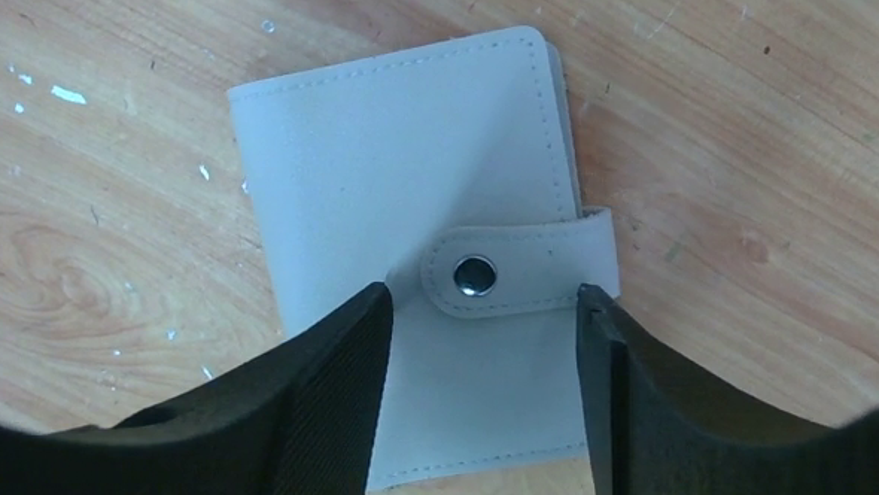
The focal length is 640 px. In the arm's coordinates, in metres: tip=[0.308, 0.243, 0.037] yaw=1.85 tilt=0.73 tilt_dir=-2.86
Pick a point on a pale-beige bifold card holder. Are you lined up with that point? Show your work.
Pale-beige bifold card holder: at (407, 145)
Going straight down, the gripper lands at: (484, 296)
Offset right in the image ≈ -0.018 m
Offset up in the image ≈ 0.035 m
Image right, in the arm's axes = (cos(yaw), sin(yaw)) = (cos(1.85), sin(1.85)) = (-0.276, 0.961)
Image up, in the arm's axes = (-sin(yaw), cos(yaw)) = (-0.961, -0.276)
Move = offset right × image right + offset up × image up = -0.018 × (-0.276, 0.961) + 0.035 × (-0.961, -0.276) = (-0.029, -0.027) m
Goal = tip + move = (0.308, 0.243) + (-0.029, -0.027) = (0.279, 0.216) m
Distance to move = √((-0.029)² + (-0.027)²) = 0.040 m
Lined up (within 0.02 m)? 0.040 ≥ 0.02, so no
